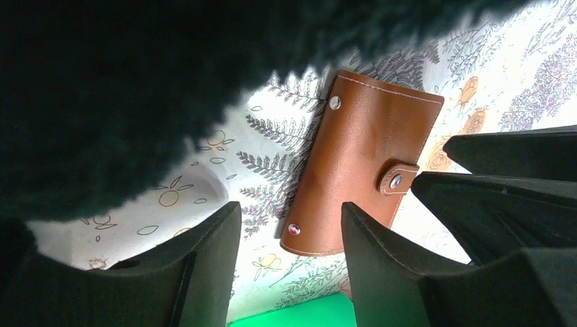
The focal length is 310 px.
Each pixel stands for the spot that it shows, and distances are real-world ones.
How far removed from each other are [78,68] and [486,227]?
6.94 inches

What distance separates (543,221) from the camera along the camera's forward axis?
0.406 feet

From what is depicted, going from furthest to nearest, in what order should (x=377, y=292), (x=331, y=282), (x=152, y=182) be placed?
(x=331, y=282), (x=152, y=182), (x=377, y=292)

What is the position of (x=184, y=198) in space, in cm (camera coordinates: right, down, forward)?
(-4.7, 1.6, 14.3)

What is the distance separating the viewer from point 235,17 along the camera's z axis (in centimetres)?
11.9

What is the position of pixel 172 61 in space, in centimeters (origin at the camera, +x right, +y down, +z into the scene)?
(-4.2, -3.7, 11.5)

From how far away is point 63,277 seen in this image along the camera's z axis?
4.0cm

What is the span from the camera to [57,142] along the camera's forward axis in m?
0.108

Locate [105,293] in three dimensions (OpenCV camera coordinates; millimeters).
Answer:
(-28, 20, 48)

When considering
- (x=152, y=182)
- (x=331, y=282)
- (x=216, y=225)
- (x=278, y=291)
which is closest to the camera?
(x=216, y=225)

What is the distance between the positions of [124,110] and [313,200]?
3.86 inches

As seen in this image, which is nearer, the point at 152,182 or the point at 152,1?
the point at 152,1

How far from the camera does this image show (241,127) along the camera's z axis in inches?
5.56

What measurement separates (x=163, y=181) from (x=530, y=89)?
312 mm

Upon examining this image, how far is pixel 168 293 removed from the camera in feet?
0.210

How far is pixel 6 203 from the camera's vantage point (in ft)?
0.356

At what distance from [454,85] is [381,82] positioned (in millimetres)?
93

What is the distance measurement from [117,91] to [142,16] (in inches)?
1.06

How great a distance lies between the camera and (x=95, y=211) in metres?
0.125

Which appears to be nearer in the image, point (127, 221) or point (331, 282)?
point (127, 221)

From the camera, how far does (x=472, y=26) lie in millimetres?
191

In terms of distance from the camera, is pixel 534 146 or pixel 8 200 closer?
pixel 8 200

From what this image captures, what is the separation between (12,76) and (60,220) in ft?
0.178
